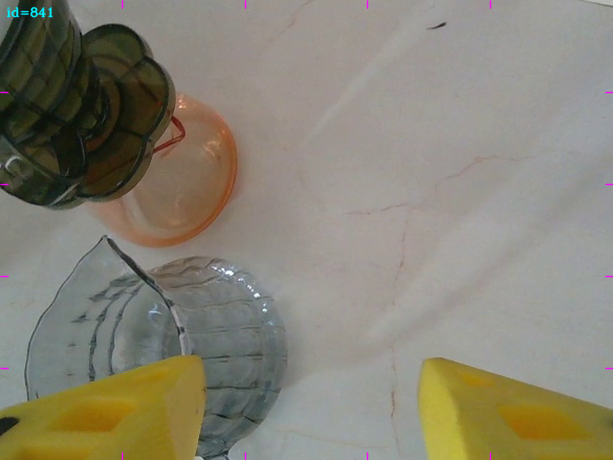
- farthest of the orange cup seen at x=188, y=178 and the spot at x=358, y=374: orange cup seen at x=188, y=178
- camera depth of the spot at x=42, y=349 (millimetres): 172
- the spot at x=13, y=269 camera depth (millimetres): 305
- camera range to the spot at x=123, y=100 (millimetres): 195
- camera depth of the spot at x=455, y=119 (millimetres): 250
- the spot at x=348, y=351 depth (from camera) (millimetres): 234
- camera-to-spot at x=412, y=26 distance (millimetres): 271
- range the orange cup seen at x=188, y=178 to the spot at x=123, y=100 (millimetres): 89
